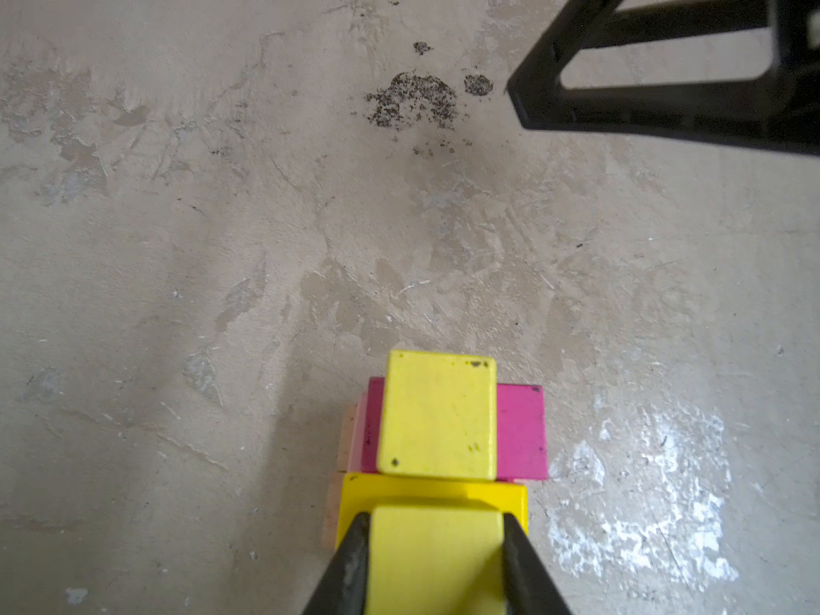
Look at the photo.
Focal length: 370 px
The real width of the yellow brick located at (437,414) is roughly 29 mm.
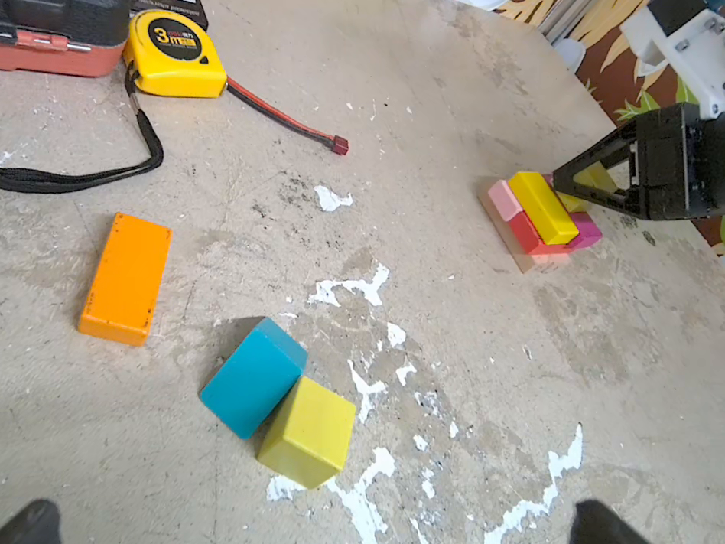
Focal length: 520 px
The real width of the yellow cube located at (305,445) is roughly 34 mm.
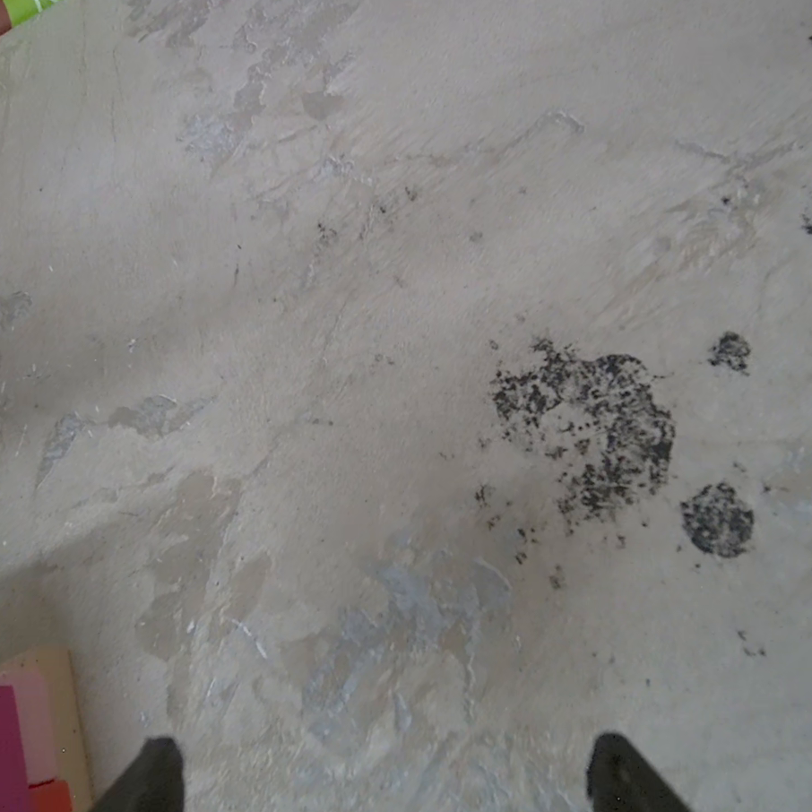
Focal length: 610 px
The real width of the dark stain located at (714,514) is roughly 17 mm.
